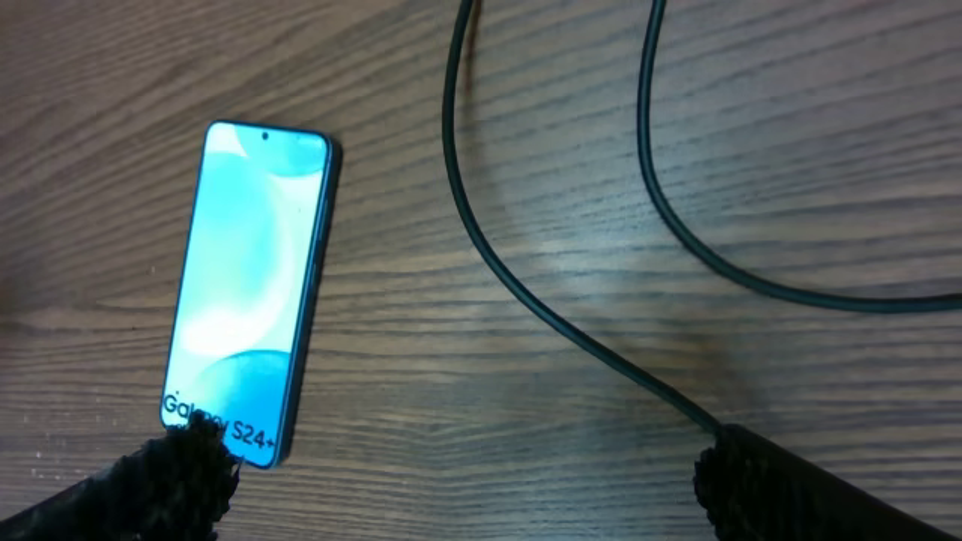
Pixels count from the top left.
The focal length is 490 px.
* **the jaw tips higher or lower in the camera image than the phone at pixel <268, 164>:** Lower.
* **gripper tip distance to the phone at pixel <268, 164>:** 18 cm.
